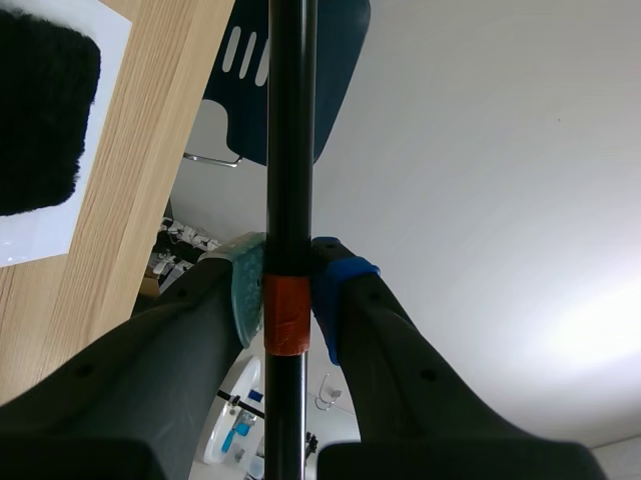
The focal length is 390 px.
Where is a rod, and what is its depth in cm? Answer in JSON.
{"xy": [288, 130], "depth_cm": 10.6}
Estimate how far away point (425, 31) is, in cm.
101.9
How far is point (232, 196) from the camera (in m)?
1.603
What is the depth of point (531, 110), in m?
1.067
